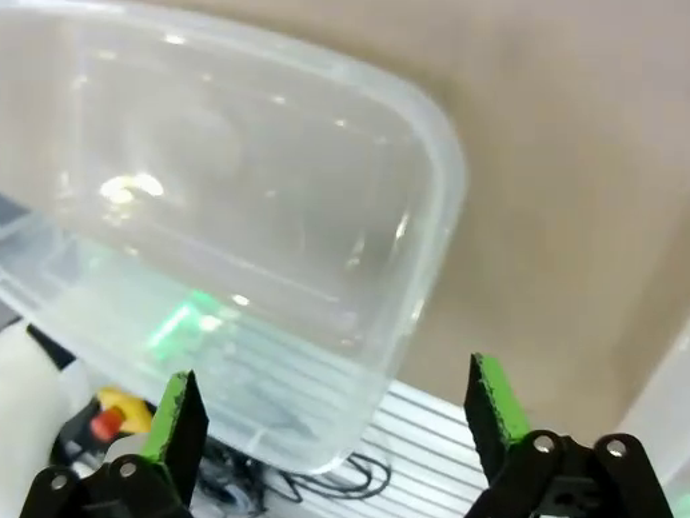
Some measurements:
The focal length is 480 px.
pixel (239, 200) observed depth (centimeters): 30.5
pixel (235, 451) depth (centimeters): 61.6
lens-to-pixel (212, 38) distance (centimeters): 26.3
